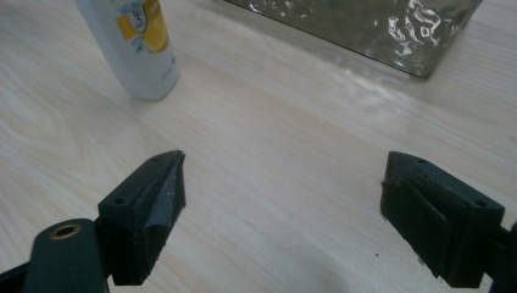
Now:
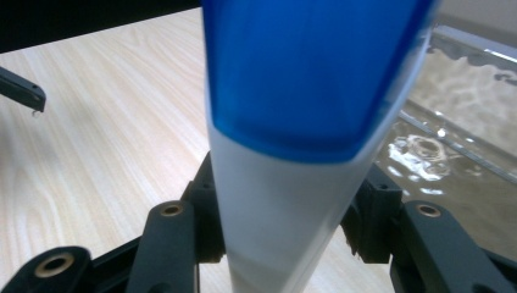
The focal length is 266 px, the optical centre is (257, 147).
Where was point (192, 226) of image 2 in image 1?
on the gripper
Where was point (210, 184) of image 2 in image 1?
on the gripper
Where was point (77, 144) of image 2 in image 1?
[14, 30]
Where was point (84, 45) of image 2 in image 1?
out of view
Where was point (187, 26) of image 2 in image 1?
out of view
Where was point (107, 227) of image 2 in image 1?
[58, 70]
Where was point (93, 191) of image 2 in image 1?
[39, 53]
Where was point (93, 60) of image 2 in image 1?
out of view
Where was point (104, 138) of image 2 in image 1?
[39, 23]
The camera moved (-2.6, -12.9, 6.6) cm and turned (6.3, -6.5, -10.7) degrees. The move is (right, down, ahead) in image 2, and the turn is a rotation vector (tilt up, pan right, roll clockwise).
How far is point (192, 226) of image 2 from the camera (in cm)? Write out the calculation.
Match in image 1: it moves with the camera, so can't triangulate
Estimated depth ≈ 6.5 cm
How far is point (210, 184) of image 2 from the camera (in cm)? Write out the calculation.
Match in image 1: it moves with the camera, so can't triangulate
Estimated depth ≈ 8.0 cm
